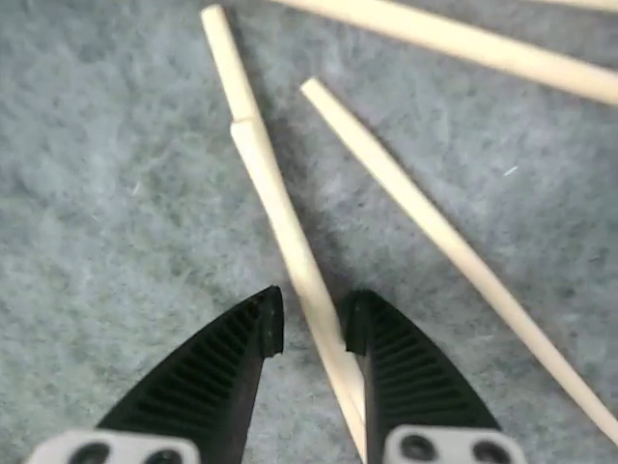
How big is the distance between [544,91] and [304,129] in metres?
0.057

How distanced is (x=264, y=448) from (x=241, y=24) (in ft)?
0.490

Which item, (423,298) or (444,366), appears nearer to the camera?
(444,366)

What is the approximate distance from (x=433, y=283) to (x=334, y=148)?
0.051 m

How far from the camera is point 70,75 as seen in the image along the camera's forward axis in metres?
0.108

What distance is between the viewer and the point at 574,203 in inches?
4.54

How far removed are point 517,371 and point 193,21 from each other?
140 millimetres

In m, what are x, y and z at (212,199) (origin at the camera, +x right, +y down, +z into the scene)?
(-0.026, -0.008, 0.122)

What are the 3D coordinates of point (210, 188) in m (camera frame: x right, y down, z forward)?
(-0.026, -0.011, 0.121)

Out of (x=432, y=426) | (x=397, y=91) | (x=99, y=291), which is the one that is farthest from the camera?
(x=99, y=291)

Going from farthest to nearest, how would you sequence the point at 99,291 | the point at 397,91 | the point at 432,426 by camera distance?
the point at 99,291
the point at 397,91
the point at 432,426

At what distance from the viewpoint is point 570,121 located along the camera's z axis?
10.6cm

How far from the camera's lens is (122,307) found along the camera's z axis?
143 mm

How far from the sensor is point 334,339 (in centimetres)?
13.4

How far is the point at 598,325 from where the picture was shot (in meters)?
0.133

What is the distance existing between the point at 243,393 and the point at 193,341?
0.017 m

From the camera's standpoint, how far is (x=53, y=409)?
17.0cm

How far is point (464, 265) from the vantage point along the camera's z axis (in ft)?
0.408

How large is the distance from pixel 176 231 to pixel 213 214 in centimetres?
1.3

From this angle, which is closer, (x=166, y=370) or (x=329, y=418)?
(x=166, y=370)

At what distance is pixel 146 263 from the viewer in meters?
0.134

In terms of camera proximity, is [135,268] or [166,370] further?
[135,268]

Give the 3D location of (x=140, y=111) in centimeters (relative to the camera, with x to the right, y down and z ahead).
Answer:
(-4.1, -2.9, 11.1)
